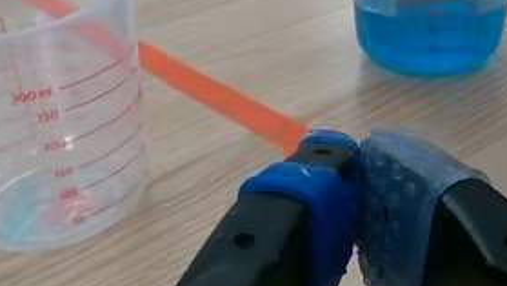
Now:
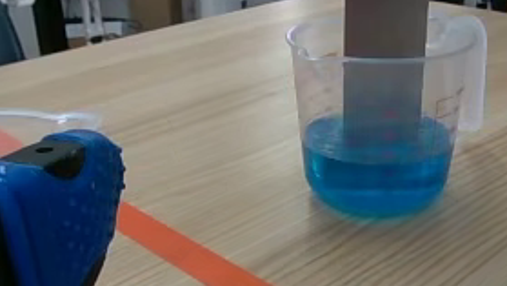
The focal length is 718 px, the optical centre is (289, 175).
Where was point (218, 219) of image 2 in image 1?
[272, 78]
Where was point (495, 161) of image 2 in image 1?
out of view
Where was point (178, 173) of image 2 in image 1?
[235, 39]
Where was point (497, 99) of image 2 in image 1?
out of view
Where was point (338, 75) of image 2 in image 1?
out of view
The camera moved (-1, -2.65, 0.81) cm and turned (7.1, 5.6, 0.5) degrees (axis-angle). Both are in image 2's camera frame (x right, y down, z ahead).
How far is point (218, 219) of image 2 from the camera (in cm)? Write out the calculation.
Same point in image 1: (272, 78)
Lens distortion: small
Corrected for the turn = (272, 78) rotated by (-7.1, -5.6, -0.5) degrees = (201, 168)
Disparity in y = 168 − 219 = -51 px
Pixels from centre = 168 − 175 = -7 px
Depth = (focal length × move down − pixels from centre × move ahead) ÷ disparity = (718 × (-2.65) − (-7) × 0.81) ÷ (-51) = (-1902.7 − (-5.67)) ÷ (-51) = -1897.03 ÷ (-51) = 37.2 cm
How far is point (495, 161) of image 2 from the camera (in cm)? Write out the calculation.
Same point in image 1: out of view, so can't triangulate
Depth ≈ 42.8 cm
